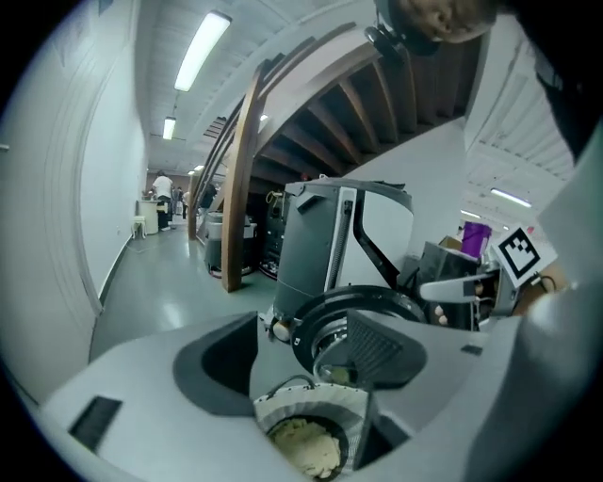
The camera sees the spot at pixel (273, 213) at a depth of 165.0 cm.
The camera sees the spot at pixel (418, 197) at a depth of 133.3 cm.
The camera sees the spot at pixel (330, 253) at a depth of 65.2 cm.
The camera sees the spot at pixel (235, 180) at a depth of 104.8 cm.
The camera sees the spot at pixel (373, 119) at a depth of 105.4 cm.
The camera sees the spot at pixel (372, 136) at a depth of 123.0 cm.
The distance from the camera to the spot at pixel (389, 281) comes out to 58.5 cm.
